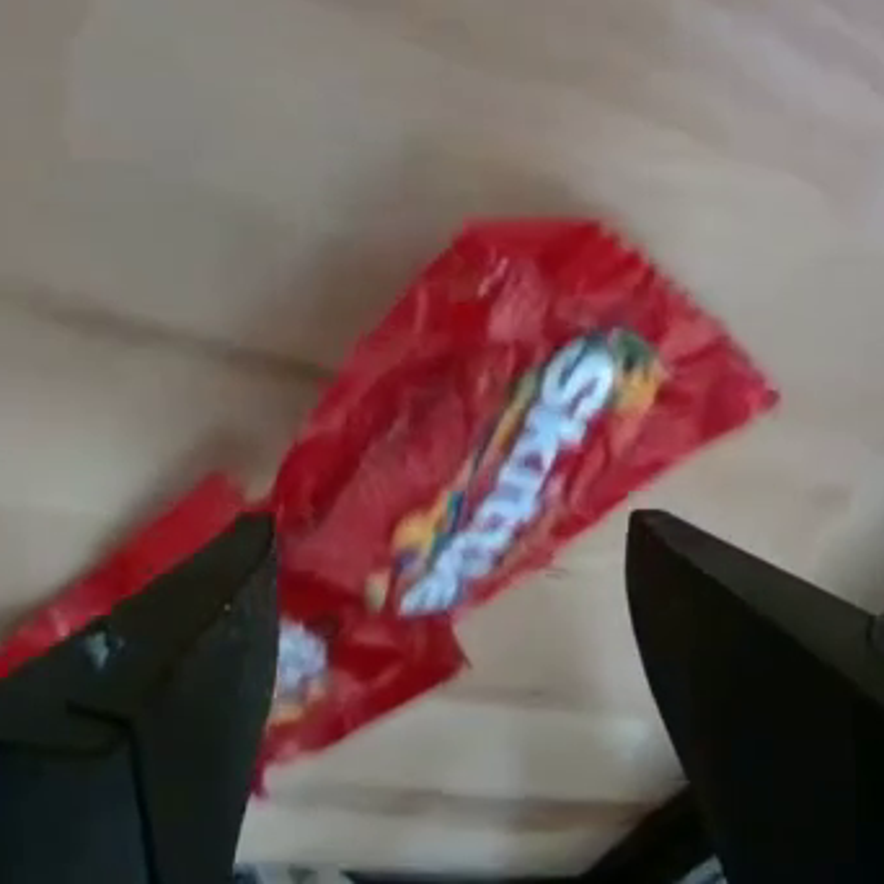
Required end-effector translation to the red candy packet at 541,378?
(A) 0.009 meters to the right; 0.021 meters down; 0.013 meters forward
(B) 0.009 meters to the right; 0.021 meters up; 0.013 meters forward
(B) 0.009 meters to the right; 0.021 meters up; 0.013 meters forward
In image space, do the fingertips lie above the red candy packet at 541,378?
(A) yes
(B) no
(B) no
